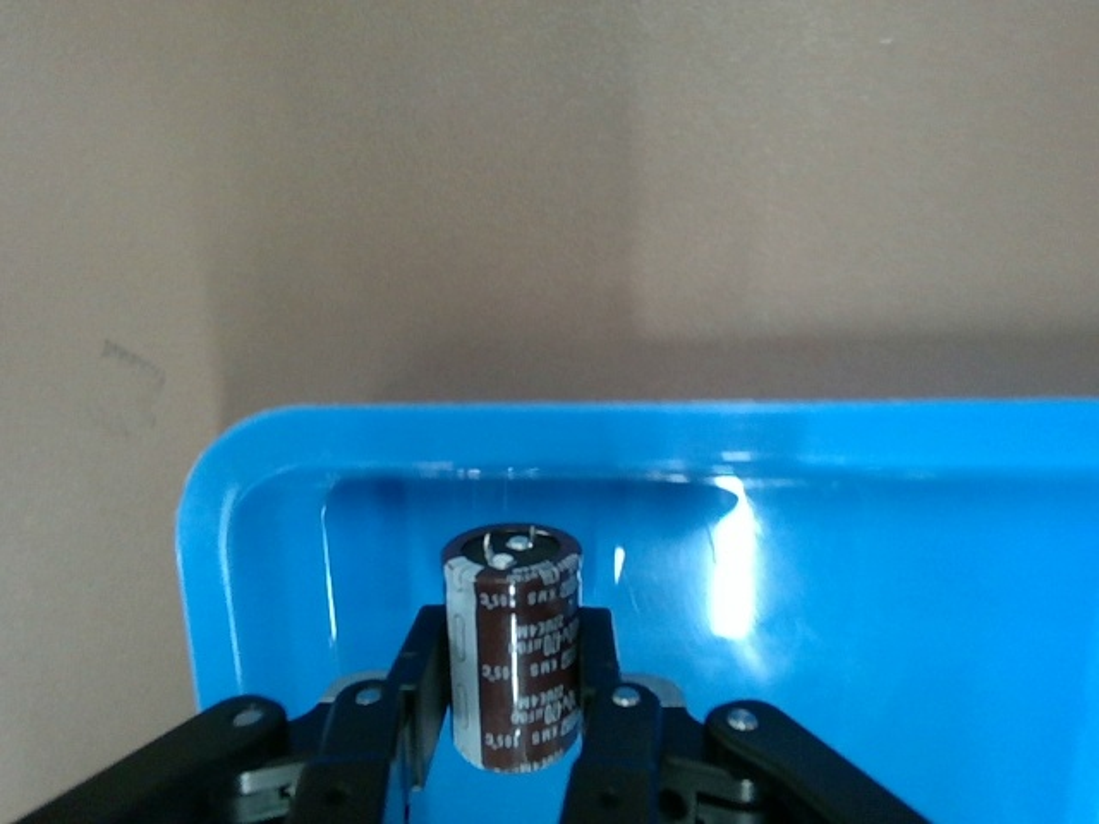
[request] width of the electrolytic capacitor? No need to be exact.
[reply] Approximately 3cm.
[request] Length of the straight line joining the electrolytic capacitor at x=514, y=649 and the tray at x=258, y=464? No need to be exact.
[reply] It comes to 7cm.
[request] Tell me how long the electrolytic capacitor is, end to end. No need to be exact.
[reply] I'd put the electrolytic capacitor at 5cm.
